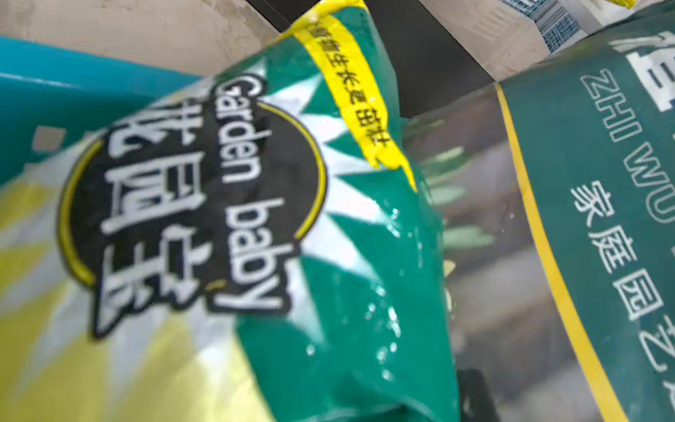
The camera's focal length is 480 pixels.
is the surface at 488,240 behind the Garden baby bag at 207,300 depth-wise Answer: yes
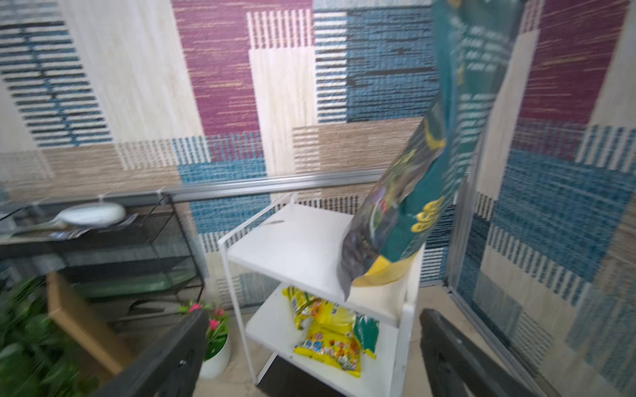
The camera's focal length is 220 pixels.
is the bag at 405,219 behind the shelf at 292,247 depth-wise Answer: no
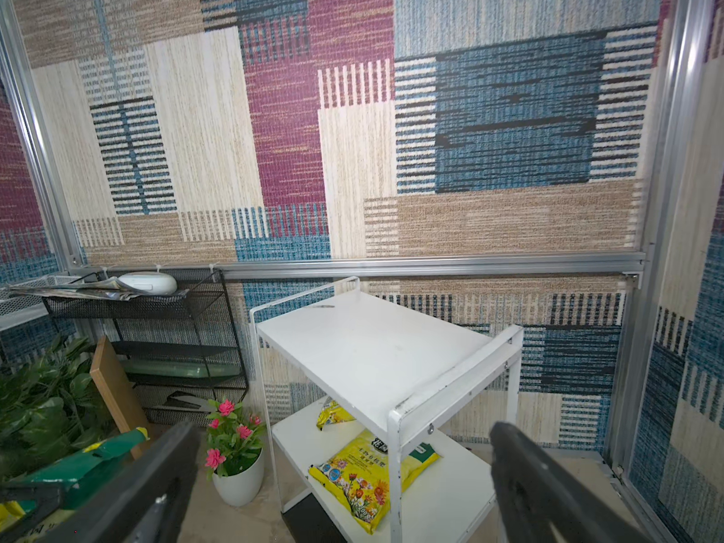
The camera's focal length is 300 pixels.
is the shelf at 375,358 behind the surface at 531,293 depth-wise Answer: no
